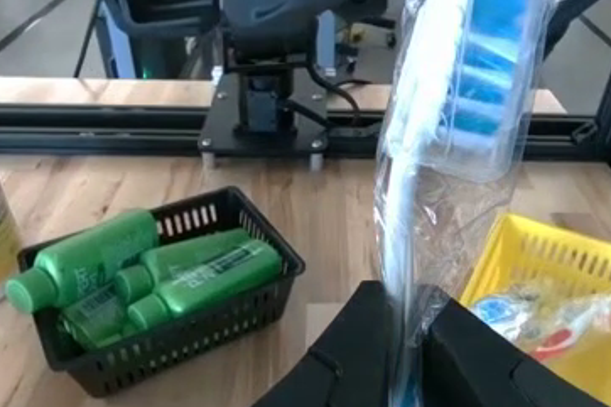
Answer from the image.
To slide the green mini bottle at (78,264) away from the centre of the photo, which side of it should I push, right or left?
Answer:
Right.
Reading the photo right to left like a line of Arabic text, do you come to the green mini bottle at (78,264) after or before the photo's centre?
Answer:
After.
